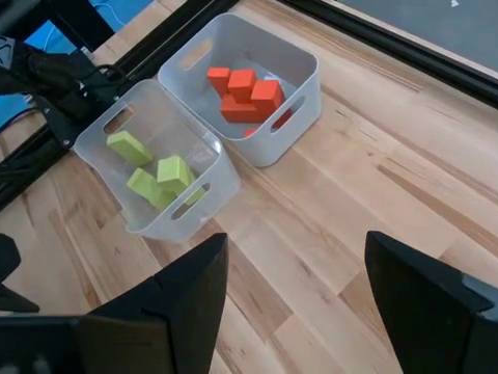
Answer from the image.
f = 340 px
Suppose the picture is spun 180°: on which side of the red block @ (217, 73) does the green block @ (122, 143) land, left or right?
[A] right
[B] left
A
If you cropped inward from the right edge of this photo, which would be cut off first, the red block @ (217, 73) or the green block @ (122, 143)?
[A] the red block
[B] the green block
A
